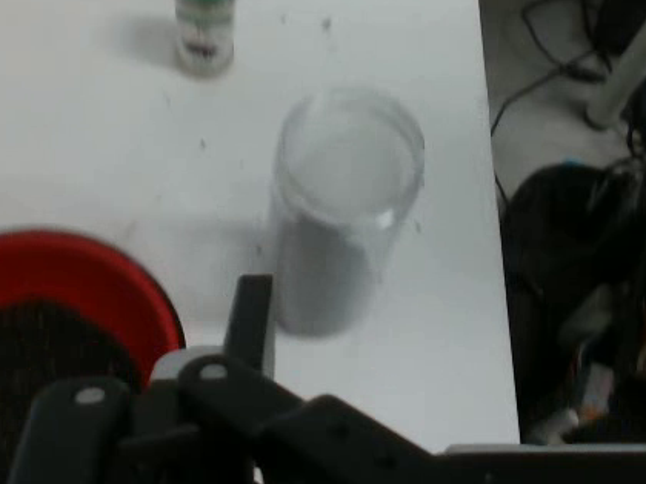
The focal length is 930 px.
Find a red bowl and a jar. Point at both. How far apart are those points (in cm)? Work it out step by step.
Red bowl: at (3, 374), depth ~ 48.1 cm
Jar: at (342, 206), depth ~ 38.5 cm
Offset across the image ~ 19.3 cm
Depth offset = 48.1 - 38.5 = 9.6 cm
Distance = sqrt(offset across the image**2 + depth offset**2) = sqrt(19.3**2 + 9.6**2) = 21.6 cm
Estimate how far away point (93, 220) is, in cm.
55.1
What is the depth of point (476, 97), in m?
0.616
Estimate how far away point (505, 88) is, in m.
1.281
